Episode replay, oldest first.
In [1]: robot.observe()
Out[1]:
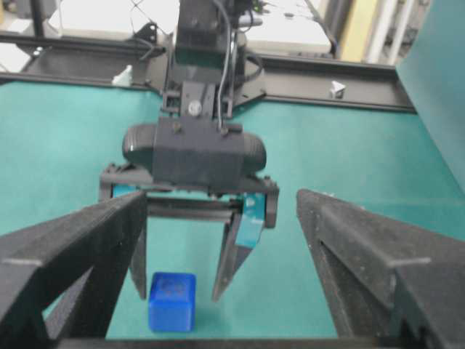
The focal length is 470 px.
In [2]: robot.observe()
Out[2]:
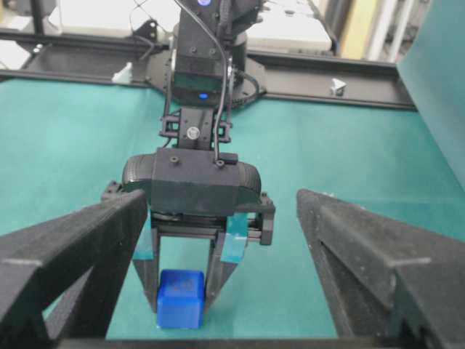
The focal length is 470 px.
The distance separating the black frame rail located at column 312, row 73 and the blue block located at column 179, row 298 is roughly 573 mm.
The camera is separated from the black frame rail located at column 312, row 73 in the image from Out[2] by 840 mm.
